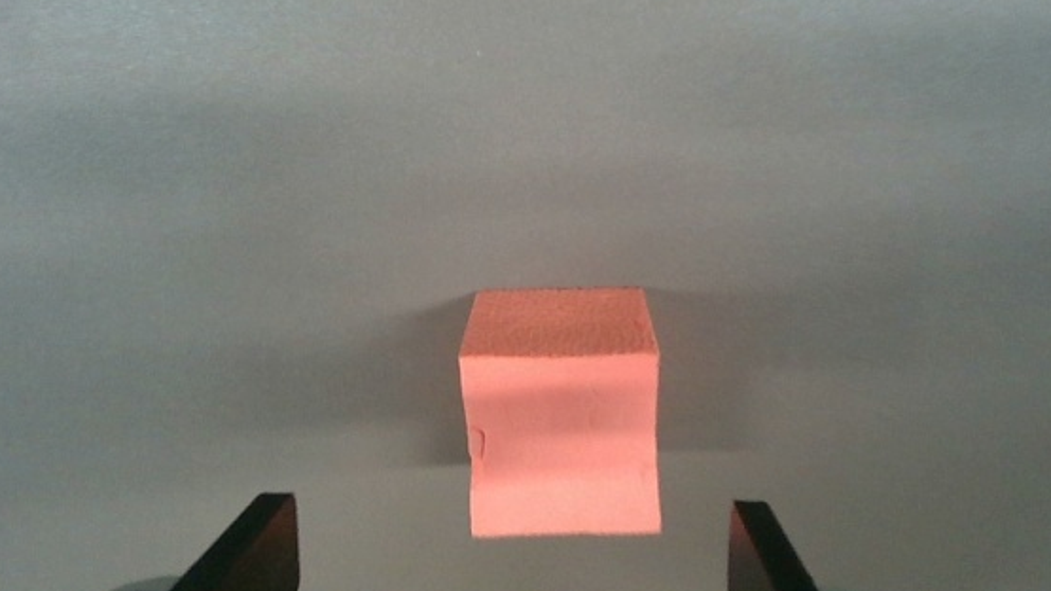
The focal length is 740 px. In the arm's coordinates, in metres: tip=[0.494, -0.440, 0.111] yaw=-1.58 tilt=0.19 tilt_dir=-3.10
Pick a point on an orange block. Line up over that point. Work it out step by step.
Orange block: at (563, 408)
Where the gripper would land: (523, 424)
Gap right in the picture ≈ 0.012 m
Gap up in the picture ≈ 0.005 m
Picture right, in the arm's axes = (cos(yaw), sin(yaw)) = (cos(-1.58), sin(-1.58)) = (-0.009, -1.000)
Picture up, in the arm's axes = (-sin(yaw), cos(yaw)) = (1.000, -0.009)
Move = gap right · picture right + gap up · picture up = 0.012 · (-0.009, -1.000) + 0.005 · (1.000, -0.009) = (0.005, -0.012) m
Target = tip + move = (0.494, -0.440) + (0.005, -0.012) = (0.499, -0.452) m
Length of the move = √(0.005² + (-0.012)²) = 0.013 m
Lined up already (within 0.02 m)? 0.013 < 0.02, so yes
